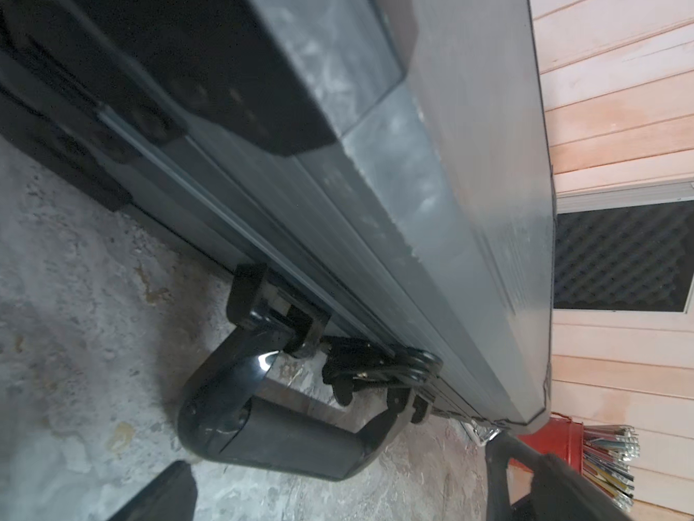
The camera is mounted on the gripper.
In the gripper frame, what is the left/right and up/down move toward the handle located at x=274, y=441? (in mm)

left 37 mm, then down 32 mm

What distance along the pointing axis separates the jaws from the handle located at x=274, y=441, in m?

approx. 0.036 m

